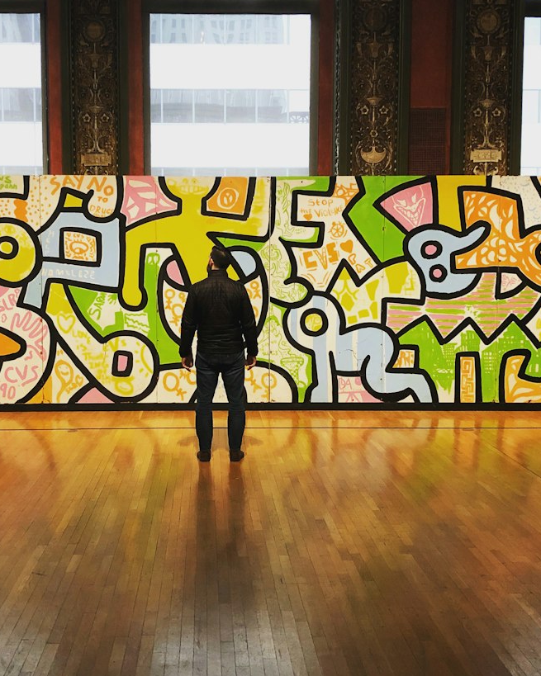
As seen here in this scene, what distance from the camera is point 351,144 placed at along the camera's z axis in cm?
995

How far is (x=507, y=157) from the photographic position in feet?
33.2

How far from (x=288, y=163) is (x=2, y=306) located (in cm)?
384

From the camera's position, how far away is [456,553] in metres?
4.46

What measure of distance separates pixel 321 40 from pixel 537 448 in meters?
5.49

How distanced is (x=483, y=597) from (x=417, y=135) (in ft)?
23.2

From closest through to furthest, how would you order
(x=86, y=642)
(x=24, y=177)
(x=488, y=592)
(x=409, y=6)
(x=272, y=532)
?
1. (x=86, y=642)
2. (x=488, y=592)
3. (x=272, y=532)
4. (x=24, y=177)
5. (x=409, y=6)

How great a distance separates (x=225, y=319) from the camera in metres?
6.21

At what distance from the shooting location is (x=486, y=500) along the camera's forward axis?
5.47 m

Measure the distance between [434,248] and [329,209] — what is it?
3.64 ft

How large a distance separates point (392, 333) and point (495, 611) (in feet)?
16.7

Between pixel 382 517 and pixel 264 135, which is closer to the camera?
pixel 382 517

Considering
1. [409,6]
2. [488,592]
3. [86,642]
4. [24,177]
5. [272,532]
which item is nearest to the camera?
[86,642]

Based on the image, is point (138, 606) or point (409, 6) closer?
point (138, 606)

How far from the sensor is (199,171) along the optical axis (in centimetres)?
1011

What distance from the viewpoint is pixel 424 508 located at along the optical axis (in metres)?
5.27

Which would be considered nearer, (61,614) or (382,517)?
(61,614)

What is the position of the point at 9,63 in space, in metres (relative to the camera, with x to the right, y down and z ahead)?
(-3.05, -3.22, 9.80)

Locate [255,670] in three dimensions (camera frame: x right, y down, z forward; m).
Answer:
(-0.06, 1.23, 3.14)

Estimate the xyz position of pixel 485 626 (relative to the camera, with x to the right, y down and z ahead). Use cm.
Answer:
(88, 119, 358)

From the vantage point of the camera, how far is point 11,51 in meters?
9.79

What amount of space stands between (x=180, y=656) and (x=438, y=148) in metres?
7.92

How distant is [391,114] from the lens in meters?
9.95
